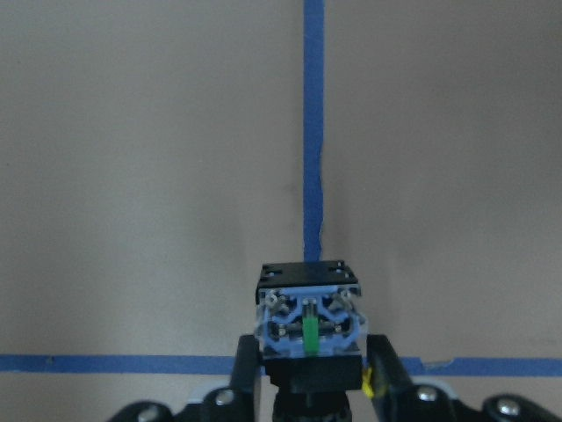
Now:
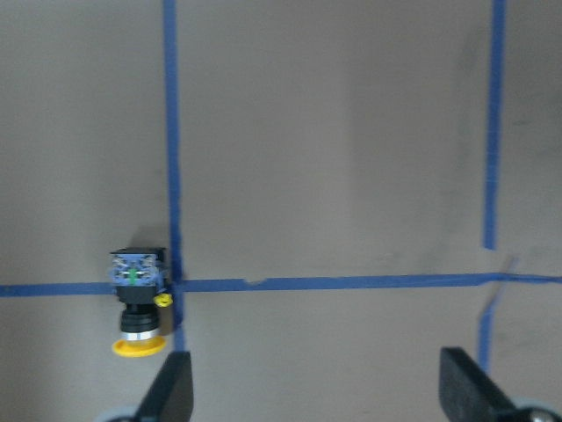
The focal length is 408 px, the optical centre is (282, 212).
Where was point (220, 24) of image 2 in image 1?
out of view
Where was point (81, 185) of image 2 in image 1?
[168, 206]
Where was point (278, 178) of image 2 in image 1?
[480, 200]
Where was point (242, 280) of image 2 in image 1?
[417, 358]
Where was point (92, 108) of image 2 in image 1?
[191, 89]
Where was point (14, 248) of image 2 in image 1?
[62, 300]
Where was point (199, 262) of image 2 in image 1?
hidden
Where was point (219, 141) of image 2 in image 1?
[388, 141]
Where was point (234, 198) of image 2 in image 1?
[407, 231]
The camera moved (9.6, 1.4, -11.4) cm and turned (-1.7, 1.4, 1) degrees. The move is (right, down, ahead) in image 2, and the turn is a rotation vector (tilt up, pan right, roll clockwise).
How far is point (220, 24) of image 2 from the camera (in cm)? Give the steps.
Same point in image 1: out of view, so can't triangulate
Depth ≈ 30.9 cm
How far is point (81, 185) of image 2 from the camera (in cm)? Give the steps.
Same point in image 1: (168, 206)
Lens distortion: small
Without the rotation = (168, 206) rotated by (1.7, -1.4, -1) degrees = (157, 196)
Disparity in x = 157 − 81 = 76 px
Pixels from centre = 157 − 282 = -125 px
Depth = (focal length × move right − pixels from centre × move ahead) / disparity = (408 × 9.6 − (-125) × (-11.4)) / 76 = (3916.8 − 1425) / 76 = 2491.8 / 76 = 32.8 cm
